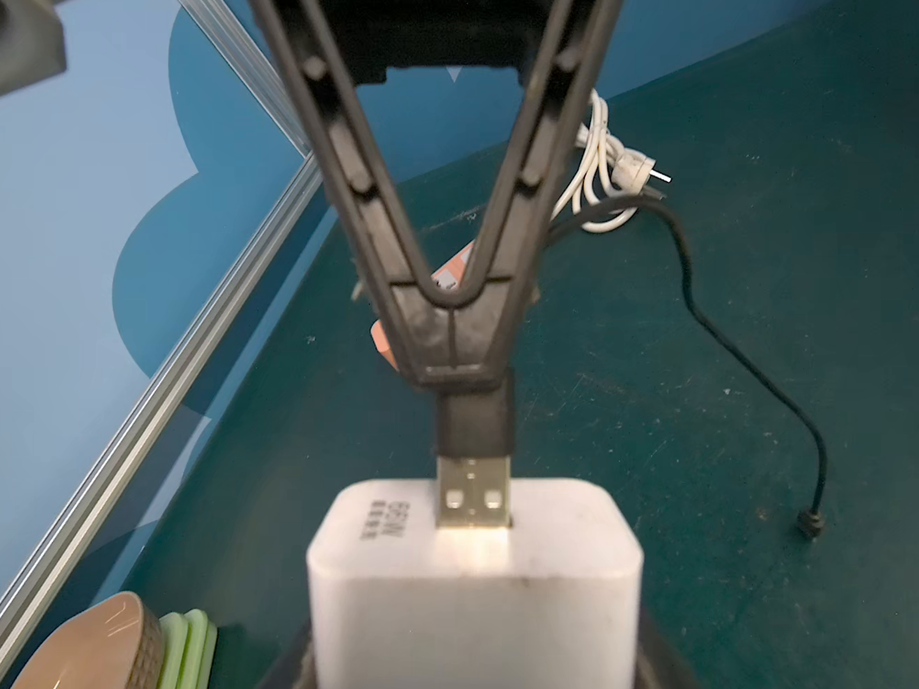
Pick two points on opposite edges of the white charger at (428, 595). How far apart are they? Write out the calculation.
True size ≈ 4.6 cm
Opposite edges: (310, 595), (639, 595)
Apparent size = 639 − 310 = 329 px
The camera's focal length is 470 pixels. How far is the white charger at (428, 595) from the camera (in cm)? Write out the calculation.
Distance = focal length × true size ÷ apparent size = 470 × 4.6 ÷ 329 = 6.6 cm
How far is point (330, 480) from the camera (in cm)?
39.3
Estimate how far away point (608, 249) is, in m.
0.384
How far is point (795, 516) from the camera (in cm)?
22.3
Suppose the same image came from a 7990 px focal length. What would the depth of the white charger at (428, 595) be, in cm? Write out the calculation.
Distance = focal length × true size ÷ apparent size = 7990 × 4.6 ÷ 329 = 111.7 cm
